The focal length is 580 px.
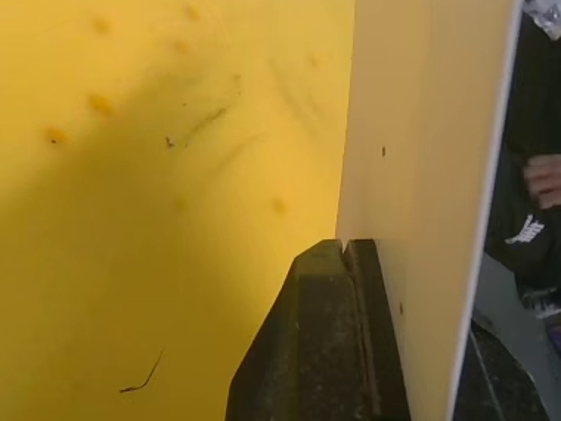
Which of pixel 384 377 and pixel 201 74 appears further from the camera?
pixel 201 74

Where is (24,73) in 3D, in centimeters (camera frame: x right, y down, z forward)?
(-5.3, -2.9, 12.4)

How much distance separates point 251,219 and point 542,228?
0.921 m

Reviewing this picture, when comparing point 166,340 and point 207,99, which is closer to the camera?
point 166,340

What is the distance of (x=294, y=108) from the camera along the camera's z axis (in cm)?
18.4

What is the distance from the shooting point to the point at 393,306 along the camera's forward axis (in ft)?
0.224

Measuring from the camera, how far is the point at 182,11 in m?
0.167

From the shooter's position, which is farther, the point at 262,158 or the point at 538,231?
the point at 538,231

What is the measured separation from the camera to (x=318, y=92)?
7.78 inches

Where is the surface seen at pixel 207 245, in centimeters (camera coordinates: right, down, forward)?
(-1.7, 0.8, 13.8)

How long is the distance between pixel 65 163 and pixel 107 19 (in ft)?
0.146

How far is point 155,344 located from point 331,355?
0.204ft

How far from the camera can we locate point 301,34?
0.676 ft

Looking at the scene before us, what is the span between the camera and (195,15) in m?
0.170

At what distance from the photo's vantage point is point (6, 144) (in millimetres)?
115

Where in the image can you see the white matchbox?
(431,127)

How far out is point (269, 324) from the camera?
0.242 feet
